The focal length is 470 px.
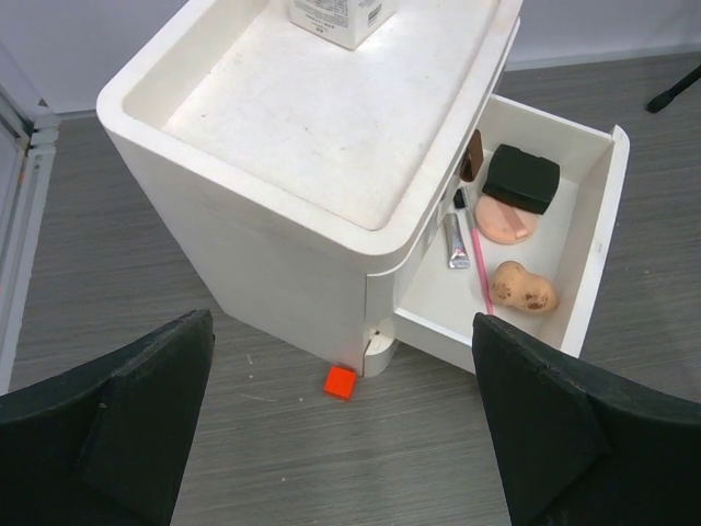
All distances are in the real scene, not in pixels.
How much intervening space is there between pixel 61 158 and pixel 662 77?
819mm

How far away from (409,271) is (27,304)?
0.44 meters

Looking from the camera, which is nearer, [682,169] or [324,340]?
[324,340]

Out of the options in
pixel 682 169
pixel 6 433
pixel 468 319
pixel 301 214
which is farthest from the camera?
pixel 682 169

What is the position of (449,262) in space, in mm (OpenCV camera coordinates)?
(90, 0, 430)

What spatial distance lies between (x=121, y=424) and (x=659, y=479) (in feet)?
0.29

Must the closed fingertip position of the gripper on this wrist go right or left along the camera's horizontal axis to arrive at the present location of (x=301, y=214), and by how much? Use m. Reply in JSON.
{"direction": "left", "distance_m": 0.023}

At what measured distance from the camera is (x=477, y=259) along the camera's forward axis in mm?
433

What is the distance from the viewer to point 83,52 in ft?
1.92

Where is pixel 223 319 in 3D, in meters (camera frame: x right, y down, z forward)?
(-0.134, 0.060, 0.501)

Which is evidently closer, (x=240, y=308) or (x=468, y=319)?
(x=468, y=319)

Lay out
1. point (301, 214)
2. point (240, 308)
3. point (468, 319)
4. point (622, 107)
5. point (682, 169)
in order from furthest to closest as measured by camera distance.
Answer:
point (622, 107) > point (682, 169) > point (240, 308) > point (468, 319) > point (301, 214)

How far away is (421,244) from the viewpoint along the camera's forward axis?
1.009ft

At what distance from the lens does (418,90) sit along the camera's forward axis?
32.1 centimetres

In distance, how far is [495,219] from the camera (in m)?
0.44

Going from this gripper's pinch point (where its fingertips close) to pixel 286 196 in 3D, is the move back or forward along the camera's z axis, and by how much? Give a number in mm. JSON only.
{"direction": "forward", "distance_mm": 109}

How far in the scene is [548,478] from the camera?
94 mm

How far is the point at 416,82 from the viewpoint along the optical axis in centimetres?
32.4

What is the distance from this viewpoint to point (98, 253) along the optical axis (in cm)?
54.0

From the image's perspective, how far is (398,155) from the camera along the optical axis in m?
0.30

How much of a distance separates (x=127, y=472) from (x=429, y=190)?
0.715 ft

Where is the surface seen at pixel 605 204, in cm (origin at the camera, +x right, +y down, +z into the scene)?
(20.9, -4.8, 38.8)

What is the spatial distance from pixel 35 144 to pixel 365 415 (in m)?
0.56

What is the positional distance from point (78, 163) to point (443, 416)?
53.7 cm

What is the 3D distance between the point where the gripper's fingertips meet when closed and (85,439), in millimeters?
83

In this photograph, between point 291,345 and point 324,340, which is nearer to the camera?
point 324,340

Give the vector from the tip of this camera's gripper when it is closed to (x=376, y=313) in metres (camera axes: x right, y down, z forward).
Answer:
(0.021, 0.017, 0.179)
